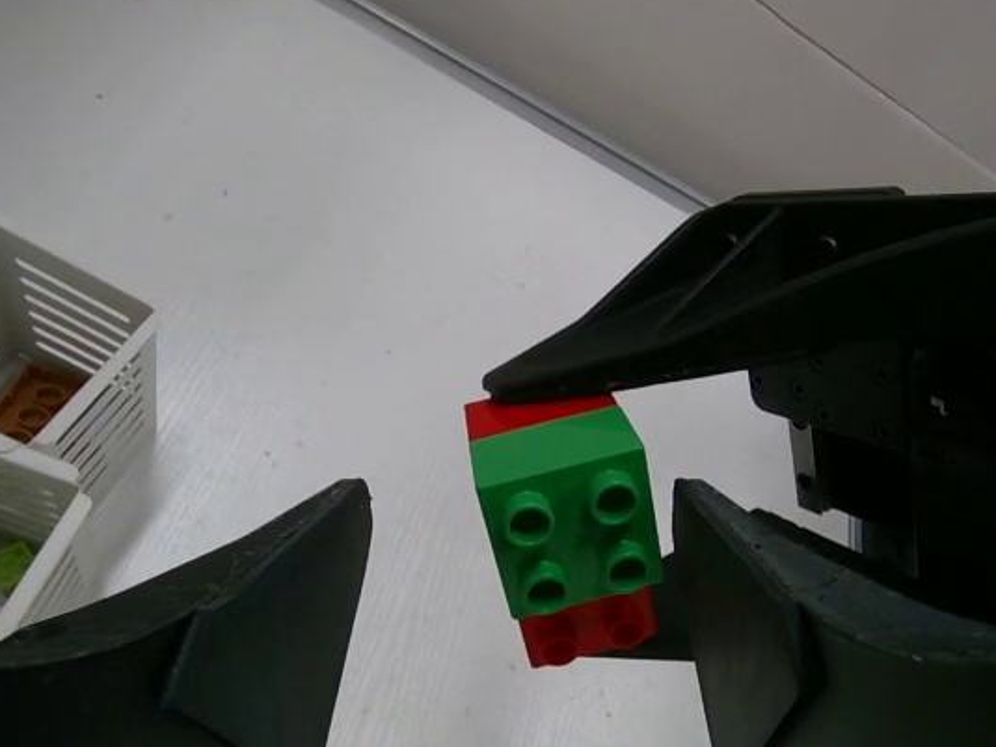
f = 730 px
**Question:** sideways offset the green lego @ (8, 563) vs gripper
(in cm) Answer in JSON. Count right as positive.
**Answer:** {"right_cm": -23.0}

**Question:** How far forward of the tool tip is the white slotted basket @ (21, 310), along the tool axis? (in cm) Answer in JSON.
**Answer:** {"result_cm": 16.4}

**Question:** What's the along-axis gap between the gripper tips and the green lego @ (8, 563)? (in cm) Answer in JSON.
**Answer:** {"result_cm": 6.8}

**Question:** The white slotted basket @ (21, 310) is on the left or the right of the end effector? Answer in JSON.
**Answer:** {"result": "left"}

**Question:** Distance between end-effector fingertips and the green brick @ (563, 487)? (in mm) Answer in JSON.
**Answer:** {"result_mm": 19}

